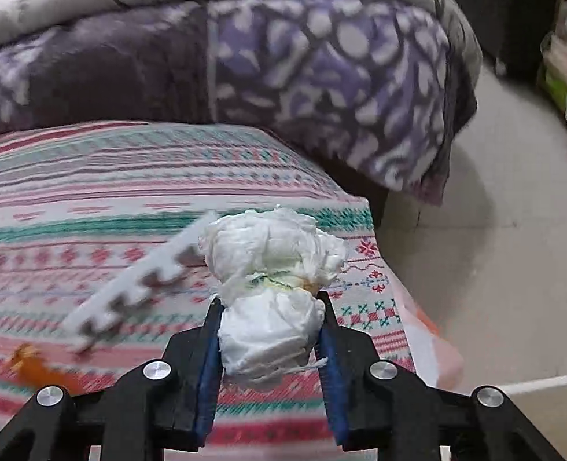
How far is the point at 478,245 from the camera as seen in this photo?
1.829 ft

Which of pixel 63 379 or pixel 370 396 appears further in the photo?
pixel 63 379

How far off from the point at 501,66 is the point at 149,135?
3.477 feet

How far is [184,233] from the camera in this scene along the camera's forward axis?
241 millimetres

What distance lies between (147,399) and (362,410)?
4.5 centimetres

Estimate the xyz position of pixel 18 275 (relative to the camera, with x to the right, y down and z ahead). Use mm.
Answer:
(-222, 41, 238)

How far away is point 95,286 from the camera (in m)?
0.232

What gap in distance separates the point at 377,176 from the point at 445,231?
0.964 ft

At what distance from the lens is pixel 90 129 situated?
0.361 meters

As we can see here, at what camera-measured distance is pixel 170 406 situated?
0.223 feet

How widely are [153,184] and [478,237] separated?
1.762 ft

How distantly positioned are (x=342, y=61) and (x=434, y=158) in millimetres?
156

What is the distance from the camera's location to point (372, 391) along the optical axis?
0.073 m

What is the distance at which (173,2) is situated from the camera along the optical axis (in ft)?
1.201

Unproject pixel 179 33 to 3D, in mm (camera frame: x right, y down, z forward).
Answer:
(-115, -218, 342)

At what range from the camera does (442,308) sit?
0.494 metres

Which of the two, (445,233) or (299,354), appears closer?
(299,354)

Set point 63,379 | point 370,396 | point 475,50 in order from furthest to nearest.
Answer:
point 475,50, point 63,379, point 370,396

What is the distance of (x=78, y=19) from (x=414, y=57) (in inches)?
18.07

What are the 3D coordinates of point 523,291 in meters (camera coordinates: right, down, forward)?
(0.403, 0.105, 0.496)

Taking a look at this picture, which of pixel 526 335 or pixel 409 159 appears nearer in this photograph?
pixel 409 159

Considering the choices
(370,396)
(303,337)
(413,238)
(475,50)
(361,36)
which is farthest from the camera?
(413,238)

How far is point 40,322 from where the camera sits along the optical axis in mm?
217
